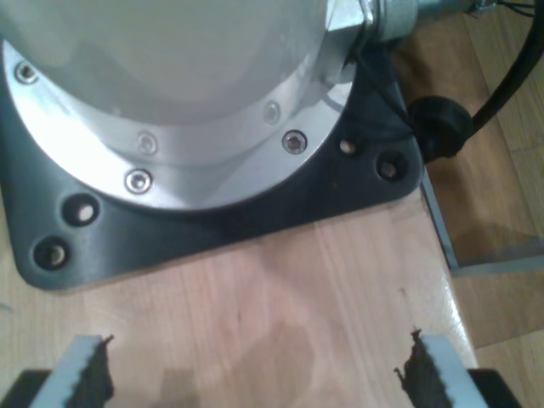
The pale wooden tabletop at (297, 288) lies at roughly 18.7 centimeters from the camera.
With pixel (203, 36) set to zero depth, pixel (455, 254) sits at 82.9 centimeters.
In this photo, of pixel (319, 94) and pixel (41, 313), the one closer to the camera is pixel (319, 94).
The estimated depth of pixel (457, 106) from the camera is 19.6 centimeters.
